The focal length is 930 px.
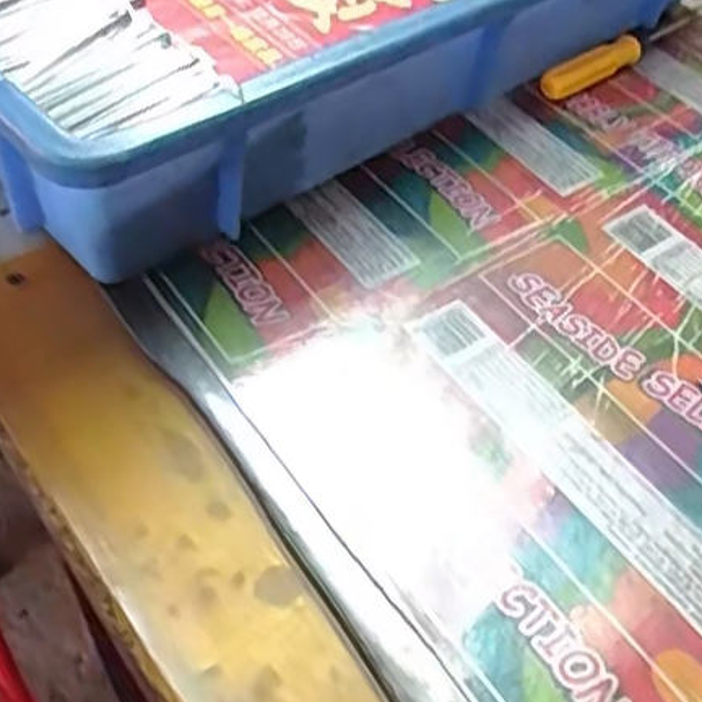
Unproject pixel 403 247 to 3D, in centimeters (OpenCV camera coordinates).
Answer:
(2.2, -4.4, 39.4)

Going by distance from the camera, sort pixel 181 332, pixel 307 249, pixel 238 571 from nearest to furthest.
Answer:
pixel 238 571, pixel 181 332, pixel 307 249

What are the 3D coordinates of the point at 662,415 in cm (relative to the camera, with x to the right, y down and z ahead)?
(11.6, 2.4, 35.3)

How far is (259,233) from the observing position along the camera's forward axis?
1.234 feet

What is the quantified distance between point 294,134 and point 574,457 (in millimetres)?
159

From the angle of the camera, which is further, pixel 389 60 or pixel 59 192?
pixel 389 60

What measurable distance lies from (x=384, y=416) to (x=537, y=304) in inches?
3.53

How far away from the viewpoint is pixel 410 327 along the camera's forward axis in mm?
366

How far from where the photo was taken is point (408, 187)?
16.32 inches

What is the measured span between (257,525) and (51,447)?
7.5 centimetres

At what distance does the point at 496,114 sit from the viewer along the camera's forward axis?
451 millimetres

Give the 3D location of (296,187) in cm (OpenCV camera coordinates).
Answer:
(-2.3, -6.9, 39.0)

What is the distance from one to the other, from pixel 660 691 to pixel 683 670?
0.036ft

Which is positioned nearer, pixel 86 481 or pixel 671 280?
pixel 86 481

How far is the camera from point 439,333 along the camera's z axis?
1.195 feet

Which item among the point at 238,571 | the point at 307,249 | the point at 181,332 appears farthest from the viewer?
the point at 307,249

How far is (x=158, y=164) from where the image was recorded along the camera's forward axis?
1.009 ft

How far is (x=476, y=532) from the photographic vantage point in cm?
30.8

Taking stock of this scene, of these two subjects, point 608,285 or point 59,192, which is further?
point 608,285

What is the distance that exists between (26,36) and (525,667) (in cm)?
34.8

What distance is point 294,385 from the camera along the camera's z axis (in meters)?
0.34

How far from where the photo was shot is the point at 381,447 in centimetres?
32.3

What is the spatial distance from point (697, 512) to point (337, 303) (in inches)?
5.94
